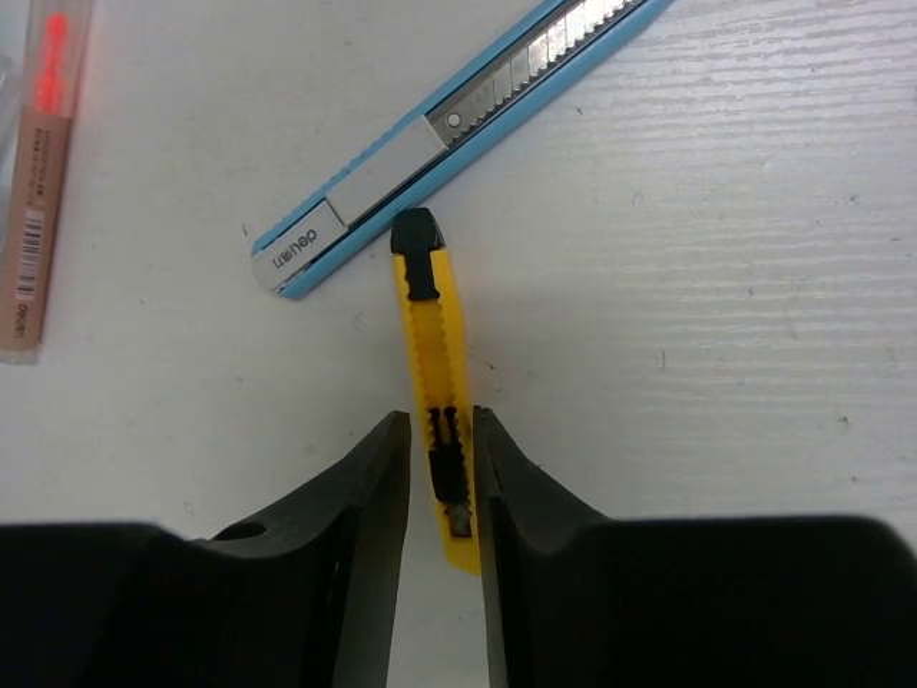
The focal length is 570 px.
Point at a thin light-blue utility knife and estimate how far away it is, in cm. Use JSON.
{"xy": [565, 36], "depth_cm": 12.8}
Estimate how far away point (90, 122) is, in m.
0.166
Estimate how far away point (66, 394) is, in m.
0.188
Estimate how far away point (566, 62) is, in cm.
12.9
